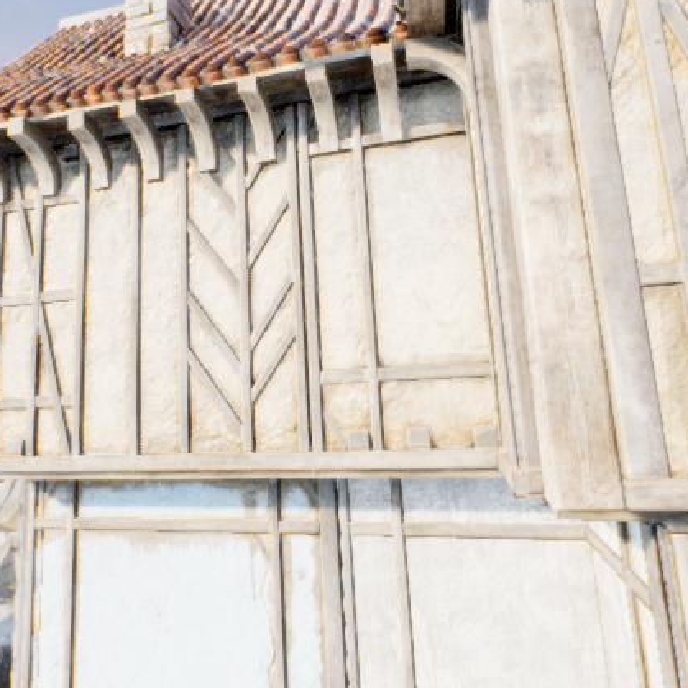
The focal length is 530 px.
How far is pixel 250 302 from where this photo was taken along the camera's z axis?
409 cm

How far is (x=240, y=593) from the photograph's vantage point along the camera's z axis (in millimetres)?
4574

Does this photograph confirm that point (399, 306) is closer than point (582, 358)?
No

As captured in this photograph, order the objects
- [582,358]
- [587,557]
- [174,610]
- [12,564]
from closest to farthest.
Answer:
[582,358], [587,557], [174,610], [12,564]

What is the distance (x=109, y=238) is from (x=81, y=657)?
12.2 ft

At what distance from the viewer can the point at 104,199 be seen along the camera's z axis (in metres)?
4.41

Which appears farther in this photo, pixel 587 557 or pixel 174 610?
pixel 174 610

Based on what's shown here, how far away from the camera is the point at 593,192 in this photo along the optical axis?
2555 millimetres

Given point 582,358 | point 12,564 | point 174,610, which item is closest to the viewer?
point 582,358

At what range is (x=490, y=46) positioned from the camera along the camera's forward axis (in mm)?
2972

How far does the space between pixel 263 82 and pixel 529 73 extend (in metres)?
2.07

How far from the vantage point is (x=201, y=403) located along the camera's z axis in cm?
412

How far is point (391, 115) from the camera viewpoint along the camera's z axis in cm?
386

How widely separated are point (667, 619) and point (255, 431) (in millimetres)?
2625

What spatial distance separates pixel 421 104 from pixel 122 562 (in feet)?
15.3

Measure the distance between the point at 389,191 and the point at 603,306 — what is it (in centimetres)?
194

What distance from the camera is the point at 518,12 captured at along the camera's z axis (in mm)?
2707

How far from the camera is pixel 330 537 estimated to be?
4.43 meters

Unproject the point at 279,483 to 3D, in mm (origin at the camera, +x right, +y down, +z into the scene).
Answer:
(-561, 1167, 4571)

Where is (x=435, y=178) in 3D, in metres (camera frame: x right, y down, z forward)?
(0.68, -1.26, 3.90)

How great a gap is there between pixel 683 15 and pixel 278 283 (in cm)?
288

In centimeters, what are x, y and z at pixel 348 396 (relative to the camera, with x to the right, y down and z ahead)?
(2, 37, 392)

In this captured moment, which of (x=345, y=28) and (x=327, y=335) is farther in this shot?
(x=345, y=28)
